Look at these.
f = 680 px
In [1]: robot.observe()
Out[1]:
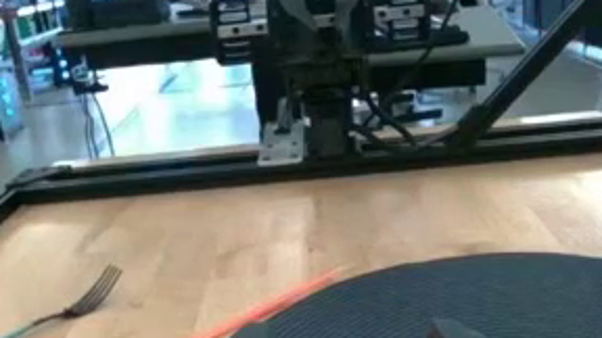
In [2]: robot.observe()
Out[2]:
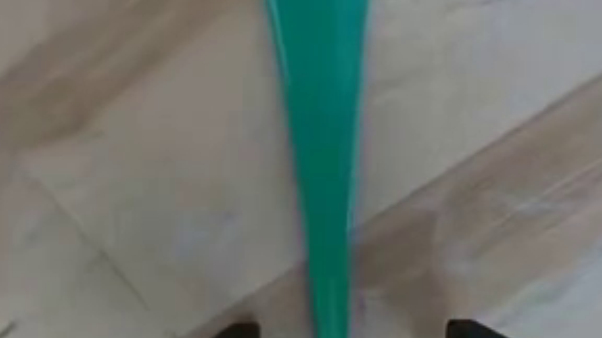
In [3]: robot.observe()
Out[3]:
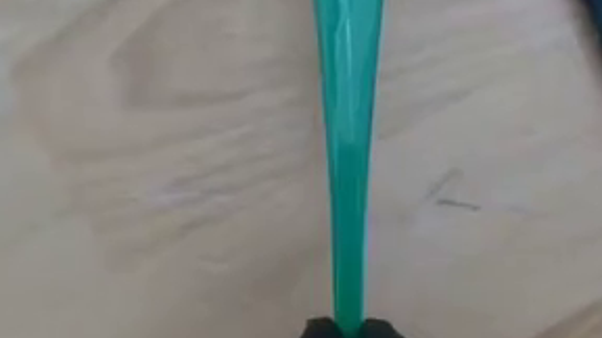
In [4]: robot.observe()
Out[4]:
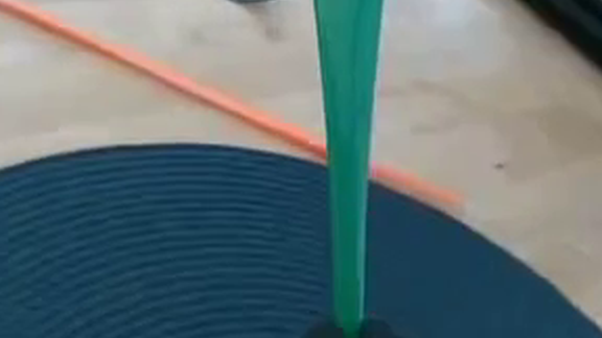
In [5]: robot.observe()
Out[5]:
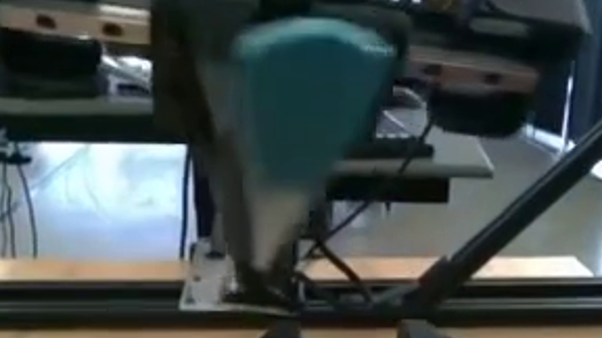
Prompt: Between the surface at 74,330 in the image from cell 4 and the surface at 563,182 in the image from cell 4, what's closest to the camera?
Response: The surface at 74,330 in the image from cell 4.

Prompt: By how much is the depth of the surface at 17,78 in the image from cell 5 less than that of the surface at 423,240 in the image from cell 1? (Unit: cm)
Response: 34.1 cm.

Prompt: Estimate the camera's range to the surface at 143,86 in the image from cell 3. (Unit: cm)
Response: Approximately 13.9 cm.

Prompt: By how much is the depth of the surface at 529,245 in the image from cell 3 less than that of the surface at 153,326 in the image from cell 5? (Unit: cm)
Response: 47.2 cm.

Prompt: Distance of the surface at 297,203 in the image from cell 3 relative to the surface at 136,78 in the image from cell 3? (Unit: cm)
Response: Approximately 4.1 cm.

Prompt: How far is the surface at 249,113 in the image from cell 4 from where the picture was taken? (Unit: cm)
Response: Approximately 34.6 cm.

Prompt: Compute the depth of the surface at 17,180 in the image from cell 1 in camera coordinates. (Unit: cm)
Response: Approximately 78.8 cm.

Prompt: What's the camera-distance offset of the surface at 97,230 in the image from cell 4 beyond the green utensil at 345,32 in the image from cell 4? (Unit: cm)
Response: Approximately 16.4 cm.

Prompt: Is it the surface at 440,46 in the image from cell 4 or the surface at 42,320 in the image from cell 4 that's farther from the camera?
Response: The surface at 440,46 in the image from cell 4.

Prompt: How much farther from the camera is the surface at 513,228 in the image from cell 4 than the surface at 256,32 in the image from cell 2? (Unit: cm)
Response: 25.9 cm.

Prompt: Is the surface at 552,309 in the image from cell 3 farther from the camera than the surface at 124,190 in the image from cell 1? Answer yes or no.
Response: No.

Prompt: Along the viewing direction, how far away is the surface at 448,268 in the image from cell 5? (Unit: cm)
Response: Approximately 62.1 cm.

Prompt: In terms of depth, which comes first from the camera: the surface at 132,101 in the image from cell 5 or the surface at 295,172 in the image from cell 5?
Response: The surface at 295,172 in the image from cell 5.

